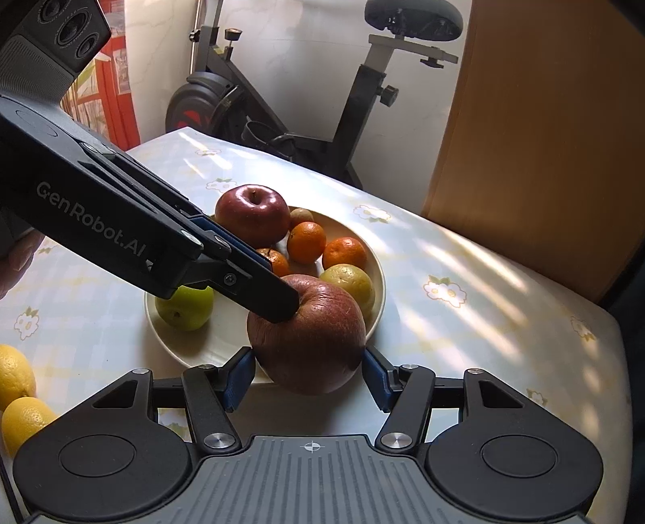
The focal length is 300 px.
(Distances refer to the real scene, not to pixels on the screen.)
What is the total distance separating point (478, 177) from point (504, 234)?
0.088 metres

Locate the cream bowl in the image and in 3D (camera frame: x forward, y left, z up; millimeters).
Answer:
(377,294), at (237, -54, -10)

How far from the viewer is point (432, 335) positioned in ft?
0.785

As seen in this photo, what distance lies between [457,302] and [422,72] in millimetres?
830

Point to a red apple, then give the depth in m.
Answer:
(252, 215), 0.250 m

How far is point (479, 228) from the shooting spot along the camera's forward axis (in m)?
0.362

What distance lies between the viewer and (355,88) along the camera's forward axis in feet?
2.014

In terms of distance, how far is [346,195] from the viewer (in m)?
0.387

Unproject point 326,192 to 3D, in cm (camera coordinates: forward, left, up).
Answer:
(39.0, -2.3, 12.0)

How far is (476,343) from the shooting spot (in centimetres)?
23.4

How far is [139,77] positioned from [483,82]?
4.106ft

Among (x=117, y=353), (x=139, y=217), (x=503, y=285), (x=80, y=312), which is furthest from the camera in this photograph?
(x=503, y=285)

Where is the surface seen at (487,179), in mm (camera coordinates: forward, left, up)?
(314, -224, 129)

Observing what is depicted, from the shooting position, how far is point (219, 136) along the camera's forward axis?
35.45 inches

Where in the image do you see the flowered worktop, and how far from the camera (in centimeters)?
[463, 258], 31.5 centimeters

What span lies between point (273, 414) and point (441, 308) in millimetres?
175

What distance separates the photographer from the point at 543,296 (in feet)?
0.927

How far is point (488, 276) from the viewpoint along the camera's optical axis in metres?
0.296

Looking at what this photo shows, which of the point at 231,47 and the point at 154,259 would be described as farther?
the point at 231,47

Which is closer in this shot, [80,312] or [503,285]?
[80,312]
